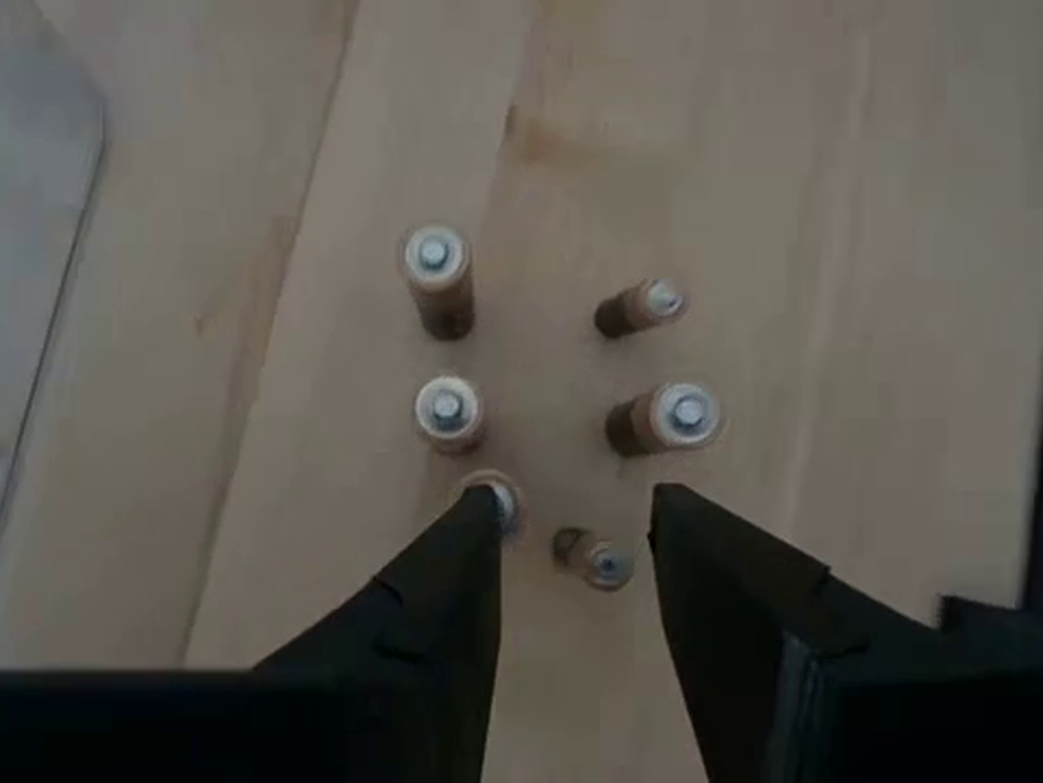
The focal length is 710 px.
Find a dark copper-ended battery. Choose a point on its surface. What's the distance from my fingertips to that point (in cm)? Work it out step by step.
Where the fingertips would meet: at (565, 521), depth ≈ 11.0 cm
Dark copper-ended battery: at (435, 259), depth ≈ 13.0 cm
Forward = object depth - fingertip depth = 13.0 - 11.0 = 2.0 cm
Right of the fingertips ≈ -2.2 cm
Down from the fingertips ≈ -4.4 cm
Distance = sqrt(forward^2 + right^2 + down^2) = sqrt(2.0^2 + (-2.2)^2 + (-4.4)^2) = 5.3 cm
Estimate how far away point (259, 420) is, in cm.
17.6
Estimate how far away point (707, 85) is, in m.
0.187
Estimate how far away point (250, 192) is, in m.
0.183
